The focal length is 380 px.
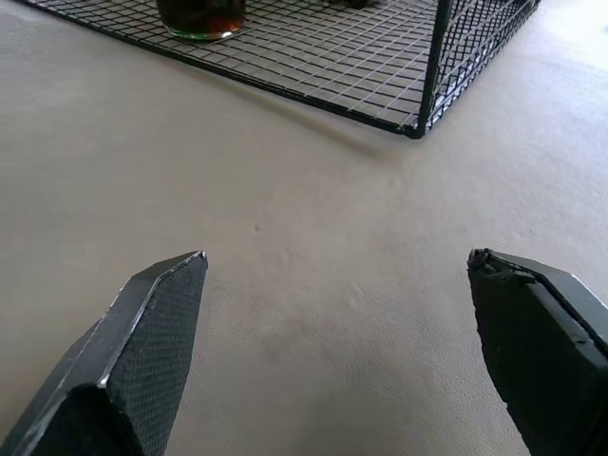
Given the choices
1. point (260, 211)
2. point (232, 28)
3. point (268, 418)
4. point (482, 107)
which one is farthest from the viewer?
point (232, 28)

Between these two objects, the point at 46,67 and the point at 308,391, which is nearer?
the point at 308,391

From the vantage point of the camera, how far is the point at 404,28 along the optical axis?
28.0 centimetres

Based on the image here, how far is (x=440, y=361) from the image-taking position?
0.099m

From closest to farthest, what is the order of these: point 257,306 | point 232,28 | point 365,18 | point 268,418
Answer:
point 268,418
point 257,306
point 232,28
point 365,18

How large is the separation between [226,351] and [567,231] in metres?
0.126

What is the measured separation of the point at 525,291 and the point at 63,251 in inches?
5.28

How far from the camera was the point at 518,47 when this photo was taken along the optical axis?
0.846 feet

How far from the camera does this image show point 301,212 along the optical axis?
0.141 metres

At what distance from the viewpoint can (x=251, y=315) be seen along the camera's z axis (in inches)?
4.30

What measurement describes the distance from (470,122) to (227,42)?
16.5 cm

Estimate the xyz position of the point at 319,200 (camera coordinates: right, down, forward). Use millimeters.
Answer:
(7, -9, 145)

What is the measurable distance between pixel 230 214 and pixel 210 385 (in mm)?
63

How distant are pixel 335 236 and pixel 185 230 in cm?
5.3

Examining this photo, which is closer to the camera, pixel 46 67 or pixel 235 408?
pixel 235 408

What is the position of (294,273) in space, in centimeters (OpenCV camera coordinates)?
(-0.2, 1.5, 12.0)

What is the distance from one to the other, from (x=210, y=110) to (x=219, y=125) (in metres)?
0.015

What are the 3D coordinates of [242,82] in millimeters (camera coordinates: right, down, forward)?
(-33, -81, 211)

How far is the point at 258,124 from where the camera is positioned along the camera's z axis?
0.183m

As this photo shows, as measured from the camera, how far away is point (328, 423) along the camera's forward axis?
0.291 feet

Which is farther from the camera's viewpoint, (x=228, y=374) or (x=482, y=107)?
(x=482, y=107)

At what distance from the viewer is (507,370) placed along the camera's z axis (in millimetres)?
77

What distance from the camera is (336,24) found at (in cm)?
28.3
